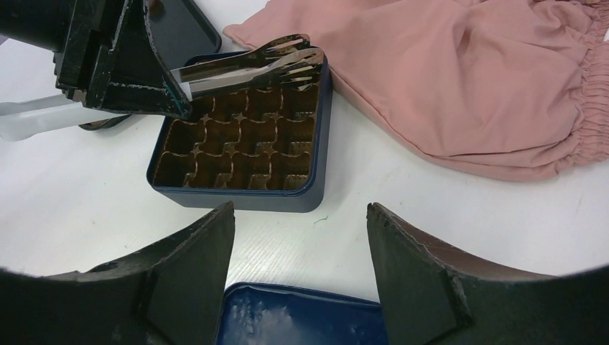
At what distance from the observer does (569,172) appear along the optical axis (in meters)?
0.298

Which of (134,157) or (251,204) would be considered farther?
(134,157)

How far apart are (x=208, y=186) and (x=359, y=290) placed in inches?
7.76

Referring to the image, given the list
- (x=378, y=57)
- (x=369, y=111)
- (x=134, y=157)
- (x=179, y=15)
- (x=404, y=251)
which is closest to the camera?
(x=404, y=251)

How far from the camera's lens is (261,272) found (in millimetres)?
318

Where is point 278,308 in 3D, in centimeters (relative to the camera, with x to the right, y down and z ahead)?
(-2.4, 13.0, 29.7)

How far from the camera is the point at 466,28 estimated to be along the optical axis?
1.125ft

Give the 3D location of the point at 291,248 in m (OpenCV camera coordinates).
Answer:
(-0.011, 0.078, 0.323)

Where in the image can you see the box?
(237, 198)

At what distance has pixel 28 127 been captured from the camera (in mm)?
237

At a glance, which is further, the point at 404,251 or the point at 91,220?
the point at 91,220

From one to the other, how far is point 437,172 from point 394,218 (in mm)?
234

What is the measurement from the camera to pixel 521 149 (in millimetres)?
288

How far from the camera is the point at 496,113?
302 millimetres

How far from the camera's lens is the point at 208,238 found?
0.106 metres

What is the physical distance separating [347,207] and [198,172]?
0.165 metres

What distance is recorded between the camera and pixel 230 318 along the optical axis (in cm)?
30.3

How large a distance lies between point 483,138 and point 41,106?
15.05 inches
